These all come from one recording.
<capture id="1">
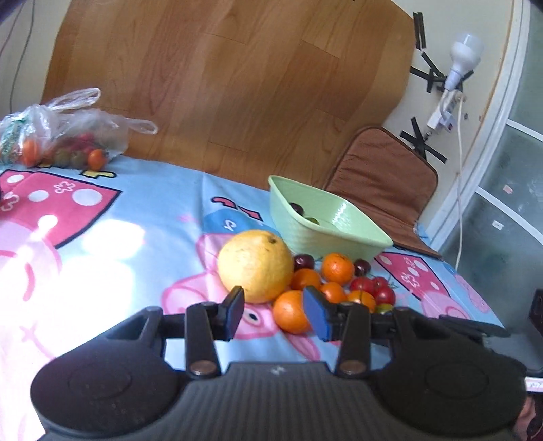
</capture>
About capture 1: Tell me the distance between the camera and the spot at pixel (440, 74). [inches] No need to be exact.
The spot at pixel (440, 74) appears at a camera distance of 19 inches.
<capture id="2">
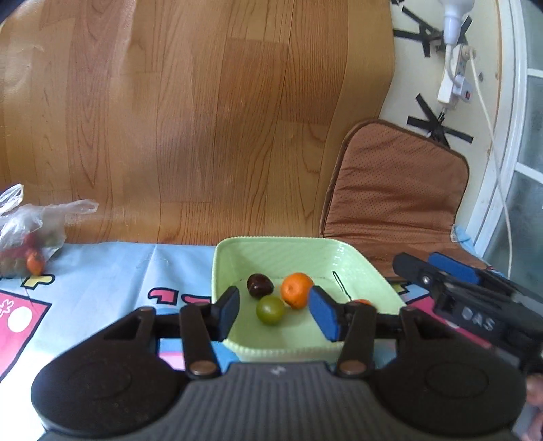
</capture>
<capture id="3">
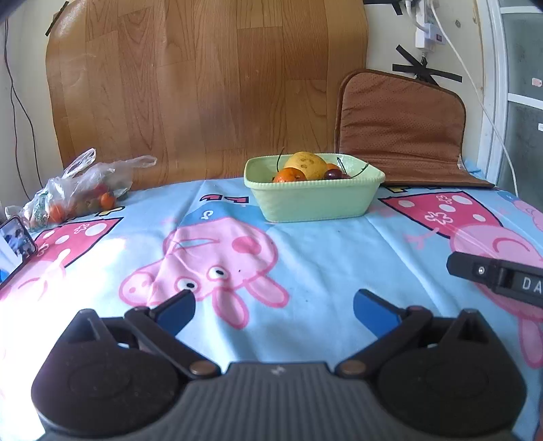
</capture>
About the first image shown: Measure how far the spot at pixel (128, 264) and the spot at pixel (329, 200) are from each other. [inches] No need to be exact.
The spot at pixel (128, 264) and the spot at pixel (329, 200) are 14 inches apart.
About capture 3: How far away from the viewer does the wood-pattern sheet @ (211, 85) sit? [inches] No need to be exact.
Seen from the camera, the wood-pattern sheet @ (211, 85) lies at a depth of 17 inches.
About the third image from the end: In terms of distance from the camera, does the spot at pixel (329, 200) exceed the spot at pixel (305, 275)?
yep
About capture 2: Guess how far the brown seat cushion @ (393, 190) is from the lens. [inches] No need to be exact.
The brown seat cushion @ (393, 190) lies at roughly 17 inches from the camera.
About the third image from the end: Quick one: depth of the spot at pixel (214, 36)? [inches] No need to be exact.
The distance between the lens and the spot at pixel (214, 36) is 14 inches.
